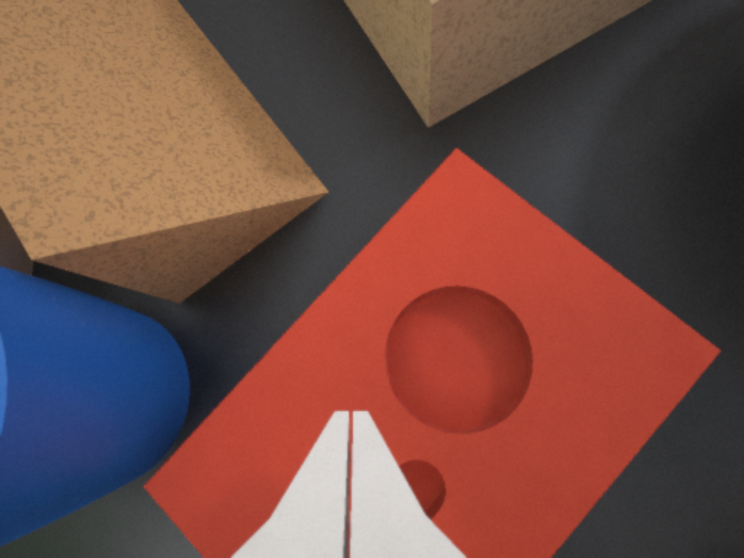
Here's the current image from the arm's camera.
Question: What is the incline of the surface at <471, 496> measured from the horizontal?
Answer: 0 degrees.

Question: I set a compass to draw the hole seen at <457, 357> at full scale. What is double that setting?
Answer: 4.0 cm.

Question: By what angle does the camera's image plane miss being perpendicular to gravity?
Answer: 13 degrees.

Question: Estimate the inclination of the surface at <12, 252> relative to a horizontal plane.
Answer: 77 degrees.

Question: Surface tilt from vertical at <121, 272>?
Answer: 0 degrees.

